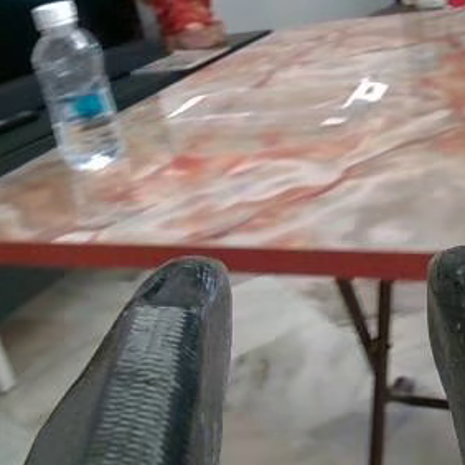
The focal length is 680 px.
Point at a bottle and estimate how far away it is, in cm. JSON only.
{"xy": [68, 55], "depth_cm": 55.4}
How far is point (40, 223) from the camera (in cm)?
46.6
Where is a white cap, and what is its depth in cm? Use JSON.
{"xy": [53, 14], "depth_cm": 54.7}
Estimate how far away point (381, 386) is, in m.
0.912
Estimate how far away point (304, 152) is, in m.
0.518
